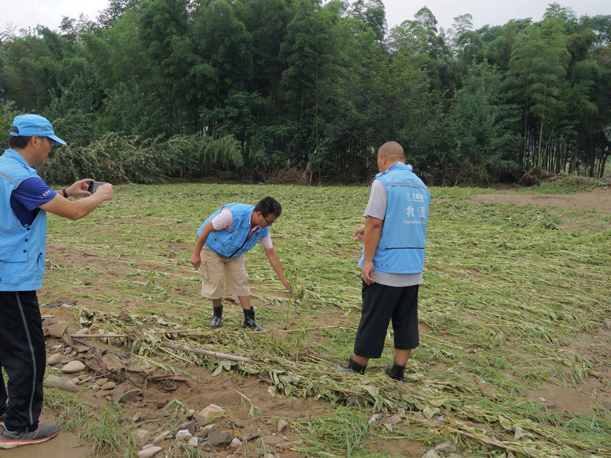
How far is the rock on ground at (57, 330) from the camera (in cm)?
379.9
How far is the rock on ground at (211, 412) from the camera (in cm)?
280.9
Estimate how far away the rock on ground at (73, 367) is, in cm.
333.6
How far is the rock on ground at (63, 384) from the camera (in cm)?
309.4
